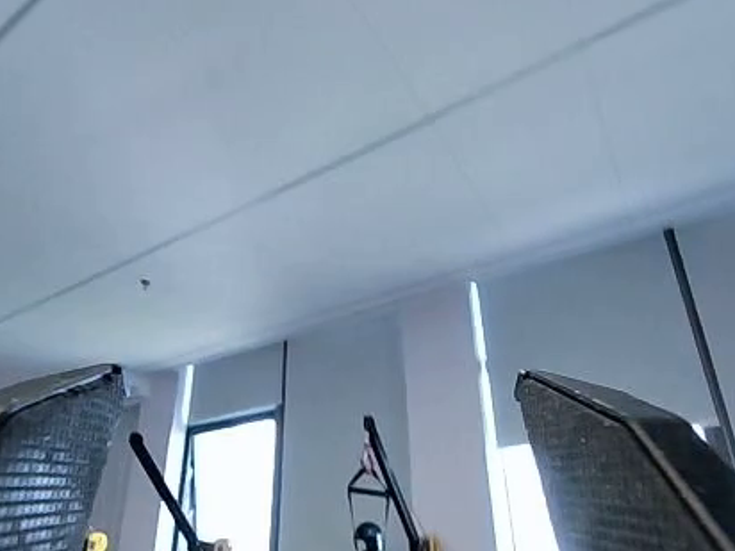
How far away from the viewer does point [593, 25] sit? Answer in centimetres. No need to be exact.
about 171 centimetres
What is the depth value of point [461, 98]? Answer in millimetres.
about 1926 millimetres
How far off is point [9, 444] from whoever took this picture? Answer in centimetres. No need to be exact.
about 6 centimetres
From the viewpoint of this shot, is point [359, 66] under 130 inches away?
yes
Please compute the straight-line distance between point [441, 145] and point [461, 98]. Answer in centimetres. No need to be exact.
about 20 centimetres
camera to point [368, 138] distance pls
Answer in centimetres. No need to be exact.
about 206 centimetres
